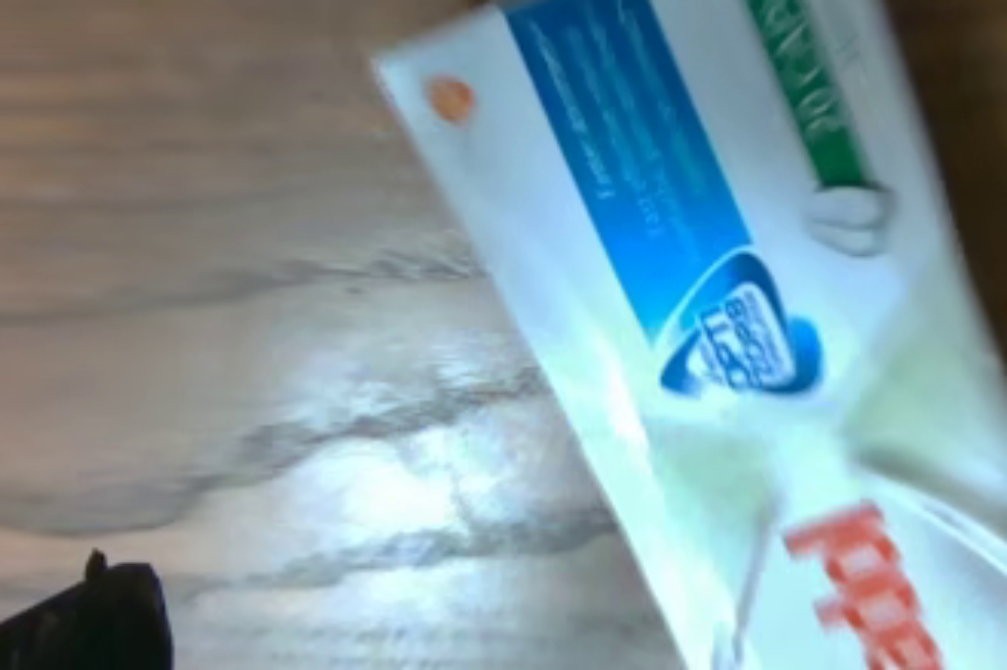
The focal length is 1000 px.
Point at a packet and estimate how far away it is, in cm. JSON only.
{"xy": [659, 108], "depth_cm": 10.1}
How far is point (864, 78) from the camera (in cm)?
10.0
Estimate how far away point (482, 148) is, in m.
0.104
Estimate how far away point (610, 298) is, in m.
0.107
